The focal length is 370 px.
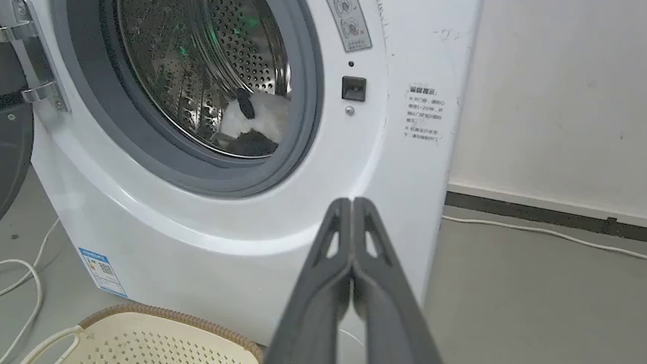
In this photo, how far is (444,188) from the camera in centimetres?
34.4

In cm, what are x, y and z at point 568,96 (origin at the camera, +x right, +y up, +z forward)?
(51.0, 18.0, 73.8)

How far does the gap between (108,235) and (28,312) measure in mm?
315

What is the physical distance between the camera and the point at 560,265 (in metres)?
0.783

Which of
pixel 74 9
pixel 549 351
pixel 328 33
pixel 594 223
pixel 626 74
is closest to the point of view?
pixel 328 33

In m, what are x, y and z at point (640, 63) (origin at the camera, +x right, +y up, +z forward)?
(0.608, 0.228, 0.662)

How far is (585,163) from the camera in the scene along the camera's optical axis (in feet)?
2.590

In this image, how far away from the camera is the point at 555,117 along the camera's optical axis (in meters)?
0.768

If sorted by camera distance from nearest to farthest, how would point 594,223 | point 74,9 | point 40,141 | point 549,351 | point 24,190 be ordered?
point 74,9 → point 40,141 → point 549,351 → point 594,223 → point 24,190

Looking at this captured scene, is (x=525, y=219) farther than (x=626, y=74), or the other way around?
(x=525, y=219)

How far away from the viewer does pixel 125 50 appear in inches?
20.75

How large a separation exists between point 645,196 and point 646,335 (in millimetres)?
317

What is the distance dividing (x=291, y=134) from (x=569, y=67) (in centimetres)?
64.3

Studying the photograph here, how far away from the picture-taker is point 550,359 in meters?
0.609

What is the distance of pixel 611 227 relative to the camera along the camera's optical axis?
2.707 ft

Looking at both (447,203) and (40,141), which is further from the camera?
(447,203)

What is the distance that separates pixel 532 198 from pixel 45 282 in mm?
1127

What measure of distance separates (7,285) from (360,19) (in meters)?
0.936

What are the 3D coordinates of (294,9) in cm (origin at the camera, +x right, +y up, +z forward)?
(-2.5, 15.2, 32.7)

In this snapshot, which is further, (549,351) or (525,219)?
(525,219)

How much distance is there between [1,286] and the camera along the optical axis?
79.6 centimetres

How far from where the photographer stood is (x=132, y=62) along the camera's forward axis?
1.765 ft

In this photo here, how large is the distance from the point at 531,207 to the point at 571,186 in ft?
0.333
